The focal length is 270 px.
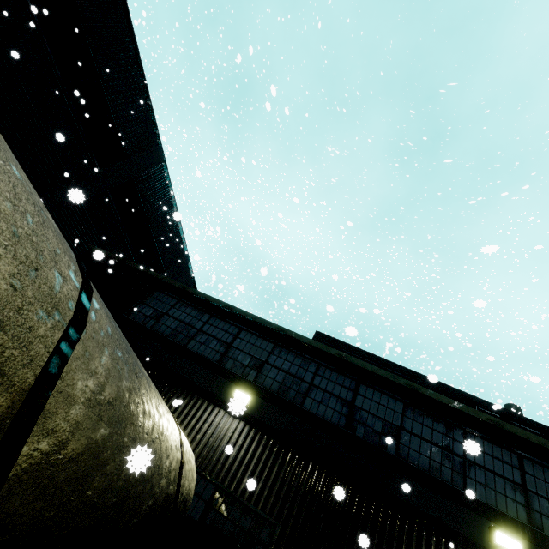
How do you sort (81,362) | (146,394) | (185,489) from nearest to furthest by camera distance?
(81,362), (146,394), (185,489)

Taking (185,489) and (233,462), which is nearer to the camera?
(185,489)

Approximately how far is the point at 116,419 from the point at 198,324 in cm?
708

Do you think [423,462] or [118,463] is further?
[423,462]

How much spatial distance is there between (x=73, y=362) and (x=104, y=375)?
373mm

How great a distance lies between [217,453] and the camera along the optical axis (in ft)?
20.7

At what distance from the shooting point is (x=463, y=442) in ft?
22.1

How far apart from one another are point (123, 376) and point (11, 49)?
1384 centimetres

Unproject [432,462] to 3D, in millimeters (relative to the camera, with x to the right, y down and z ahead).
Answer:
(3691, 4392, 6402)

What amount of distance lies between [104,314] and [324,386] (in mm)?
6777

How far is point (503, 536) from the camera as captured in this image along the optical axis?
17.3 ft

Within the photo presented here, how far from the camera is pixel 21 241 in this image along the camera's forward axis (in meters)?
1.33

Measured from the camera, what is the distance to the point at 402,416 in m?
7.14

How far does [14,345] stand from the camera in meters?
1.29

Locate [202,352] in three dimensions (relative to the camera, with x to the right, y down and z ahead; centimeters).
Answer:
(-220, 239, 834)

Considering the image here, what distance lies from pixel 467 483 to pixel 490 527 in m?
0.77

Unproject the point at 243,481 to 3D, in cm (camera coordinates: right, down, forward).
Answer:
(-68, 449, 595)

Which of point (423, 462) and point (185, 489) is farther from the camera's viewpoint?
point (423, 462)

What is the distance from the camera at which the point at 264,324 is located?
8836 millimetres

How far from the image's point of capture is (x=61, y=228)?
12.9m

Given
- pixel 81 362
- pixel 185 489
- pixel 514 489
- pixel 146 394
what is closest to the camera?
pixel 81 362

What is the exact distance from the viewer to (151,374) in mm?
7660

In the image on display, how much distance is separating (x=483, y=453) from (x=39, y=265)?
9.15 m
